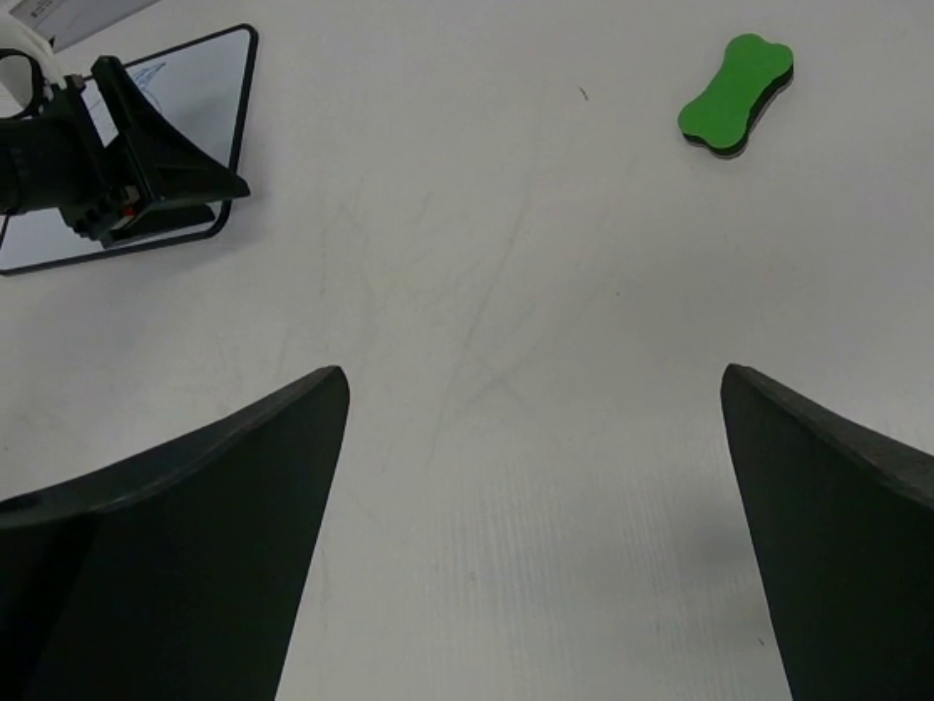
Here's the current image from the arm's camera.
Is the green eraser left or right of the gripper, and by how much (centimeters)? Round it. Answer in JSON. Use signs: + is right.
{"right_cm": 11}
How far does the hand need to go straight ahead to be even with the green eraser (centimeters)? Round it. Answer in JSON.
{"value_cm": 24}
